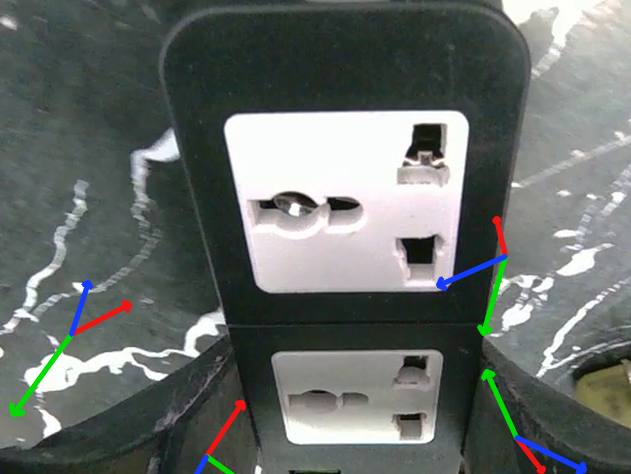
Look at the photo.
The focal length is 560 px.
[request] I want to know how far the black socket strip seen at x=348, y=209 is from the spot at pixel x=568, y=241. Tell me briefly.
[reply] Best guess: 6.9 cm.
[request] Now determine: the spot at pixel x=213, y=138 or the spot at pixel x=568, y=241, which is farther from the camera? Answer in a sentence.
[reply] I think the spot at pixel x=568, y=241.
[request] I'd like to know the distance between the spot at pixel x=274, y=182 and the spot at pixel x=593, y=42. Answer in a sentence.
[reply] I get 6.6 cm.
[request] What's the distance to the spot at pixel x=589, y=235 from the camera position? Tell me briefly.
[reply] About 12.6 cm from the camera.
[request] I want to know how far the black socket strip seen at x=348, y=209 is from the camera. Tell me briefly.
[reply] 8.8 cm, roughly.
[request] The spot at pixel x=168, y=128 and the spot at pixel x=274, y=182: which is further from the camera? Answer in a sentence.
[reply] The spot at pixel x=168, y=128 is further away.
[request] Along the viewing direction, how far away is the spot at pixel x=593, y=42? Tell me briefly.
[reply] Maybe 10.0 cm.
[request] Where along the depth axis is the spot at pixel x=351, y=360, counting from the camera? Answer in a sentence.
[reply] I'd estimate 10.6 cm.
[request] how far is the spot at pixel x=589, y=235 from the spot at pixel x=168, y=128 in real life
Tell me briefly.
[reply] Just about 9.7 cm.
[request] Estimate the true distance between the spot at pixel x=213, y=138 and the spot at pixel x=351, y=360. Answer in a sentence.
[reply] That's roughly 5.0 cm.
